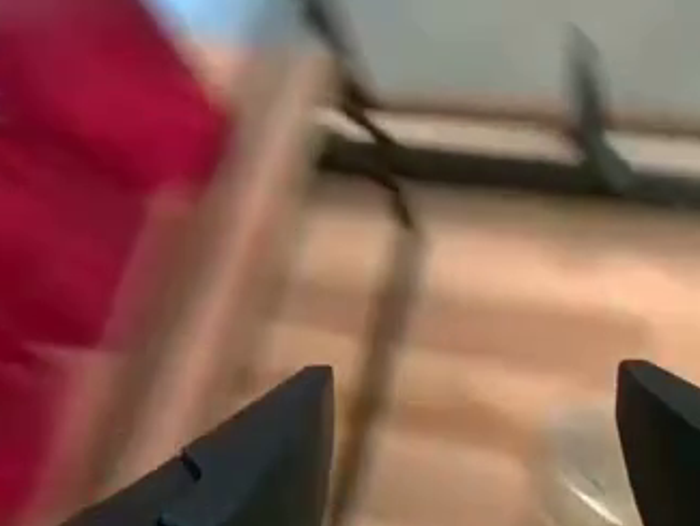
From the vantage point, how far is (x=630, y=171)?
35.8 cm

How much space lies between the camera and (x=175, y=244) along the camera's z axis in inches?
9.64

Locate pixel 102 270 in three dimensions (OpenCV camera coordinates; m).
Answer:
(-0.077, 0.002, 0.227)

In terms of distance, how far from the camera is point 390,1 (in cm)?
164.9

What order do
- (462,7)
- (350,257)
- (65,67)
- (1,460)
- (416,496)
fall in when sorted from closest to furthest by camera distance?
(65,67), (1,460), (416,496), (350,257), (462,7)

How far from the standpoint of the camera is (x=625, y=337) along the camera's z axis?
0.332 m

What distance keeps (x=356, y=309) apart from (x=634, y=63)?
1.236 meters

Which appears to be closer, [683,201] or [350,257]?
[683,201]

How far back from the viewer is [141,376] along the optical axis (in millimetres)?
225

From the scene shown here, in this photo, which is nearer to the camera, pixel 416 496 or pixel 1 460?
pixel 1 460

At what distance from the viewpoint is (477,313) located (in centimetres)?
36.1

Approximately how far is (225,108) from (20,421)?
0.126 meters

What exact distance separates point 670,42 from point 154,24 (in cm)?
142.0

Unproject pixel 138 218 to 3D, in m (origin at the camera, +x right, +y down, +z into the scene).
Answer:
(-0.070, -0.015, 0.242)

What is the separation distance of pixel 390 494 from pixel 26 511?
0.167 meters

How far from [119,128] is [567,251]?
235mm

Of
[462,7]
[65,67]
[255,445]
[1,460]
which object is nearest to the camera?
[255,445]

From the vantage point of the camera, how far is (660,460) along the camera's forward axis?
8.6 cm

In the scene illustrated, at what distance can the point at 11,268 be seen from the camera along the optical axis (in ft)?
0.659

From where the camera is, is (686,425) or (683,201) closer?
(686,425)

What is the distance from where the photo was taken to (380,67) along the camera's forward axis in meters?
1.554

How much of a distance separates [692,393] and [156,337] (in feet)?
0.585

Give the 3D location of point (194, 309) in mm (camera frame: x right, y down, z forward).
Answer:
(-49, 15, 231)
